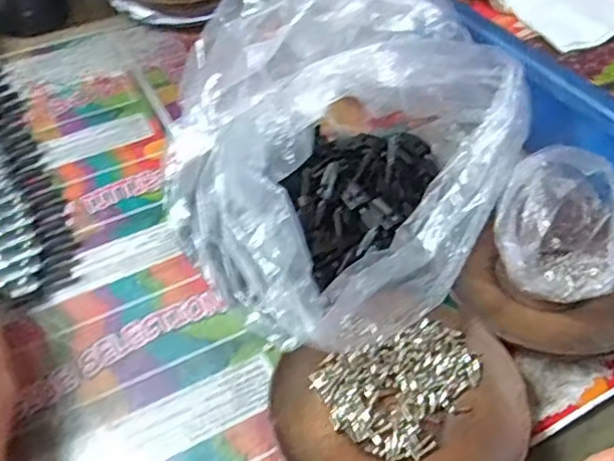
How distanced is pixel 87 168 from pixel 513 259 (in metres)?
0.28

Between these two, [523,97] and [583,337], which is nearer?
[583,337]

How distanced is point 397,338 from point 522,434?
0.07 meters

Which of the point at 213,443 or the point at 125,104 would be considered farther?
the point at 125,104

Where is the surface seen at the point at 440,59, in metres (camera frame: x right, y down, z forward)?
(0.078, -0.099, 0.365)

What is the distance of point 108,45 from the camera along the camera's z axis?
1.780 feet

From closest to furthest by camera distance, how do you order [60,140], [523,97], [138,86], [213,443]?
1. [213,443]
2. [523,97]
3. [60,140]
4. [138,86]

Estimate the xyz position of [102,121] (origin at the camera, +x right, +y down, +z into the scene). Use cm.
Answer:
(-14.8, -8.0, 46.4)

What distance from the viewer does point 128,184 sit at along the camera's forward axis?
42.2 centimetres

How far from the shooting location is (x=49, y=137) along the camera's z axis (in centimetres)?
45.5

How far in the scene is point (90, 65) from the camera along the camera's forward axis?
1.707 ft

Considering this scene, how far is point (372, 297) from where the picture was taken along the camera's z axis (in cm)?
31.1

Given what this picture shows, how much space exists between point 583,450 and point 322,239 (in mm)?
171

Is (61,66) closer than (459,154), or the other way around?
(459,154)

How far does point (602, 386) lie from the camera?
0.31 m

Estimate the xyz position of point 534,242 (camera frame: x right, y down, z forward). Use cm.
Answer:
(12.6, 0.7, 35.0)

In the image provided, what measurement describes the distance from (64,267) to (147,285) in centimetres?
5.0

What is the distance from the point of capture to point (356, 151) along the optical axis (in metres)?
0.42

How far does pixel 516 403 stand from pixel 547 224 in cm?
10.4

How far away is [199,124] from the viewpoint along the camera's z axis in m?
0.37

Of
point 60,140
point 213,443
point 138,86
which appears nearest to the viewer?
point 213,443

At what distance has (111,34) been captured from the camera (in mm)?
556

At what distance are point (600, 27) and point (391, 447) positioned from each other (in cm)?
37.7
